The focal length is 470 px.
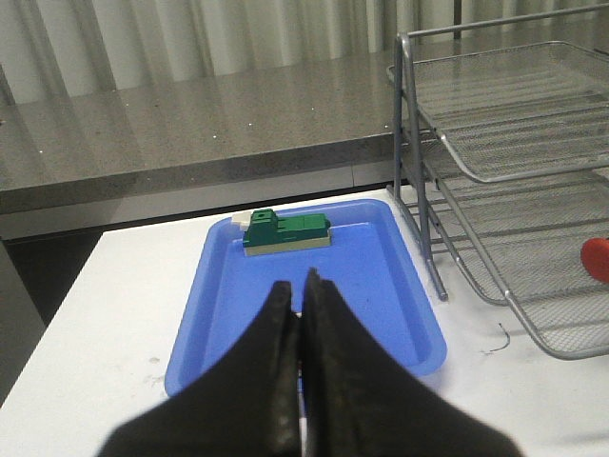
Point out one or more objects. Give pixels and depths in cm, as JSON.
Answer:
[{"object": "blue tray", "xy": [381, 276], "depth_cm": 55.8}]

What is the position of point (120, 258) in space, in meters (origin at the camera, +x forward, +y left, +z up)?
(0.682, 0.269, -0.074)

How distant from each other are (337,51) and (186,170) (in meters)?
0.695

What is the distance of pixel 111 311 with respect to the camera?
0.575 metres

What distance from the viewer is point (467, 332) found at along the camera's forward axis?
469mm

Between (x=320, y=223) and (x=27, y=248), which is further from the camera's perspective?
(x=27, y=248)

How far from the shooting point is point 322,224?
24.66 inches

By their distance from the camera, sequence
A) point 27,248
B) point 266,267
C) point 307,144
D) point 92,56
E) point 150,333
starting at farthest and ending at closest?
1. point 92,56
2. point 27,248
3. point 307,144
4. point 266,267
5. point 150,333

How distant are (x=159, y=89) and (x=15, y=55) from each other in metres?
0.400

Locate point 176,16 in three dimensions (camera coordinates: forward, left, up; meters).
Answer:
(1.192, 0.326, 0.483)

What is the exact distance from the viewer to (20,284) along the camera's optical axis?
80.6 cm

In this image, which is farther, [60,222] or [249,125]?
[249,125]

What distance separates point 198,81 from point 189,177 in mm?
584

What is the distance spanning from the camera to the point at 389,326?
1.597 feet

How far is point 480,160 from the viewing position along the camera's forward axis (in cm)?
45.6

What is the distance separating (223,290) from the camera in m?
0.578

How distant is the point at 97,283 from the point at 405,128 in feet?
1.526

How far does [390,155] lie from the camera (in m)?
0.744
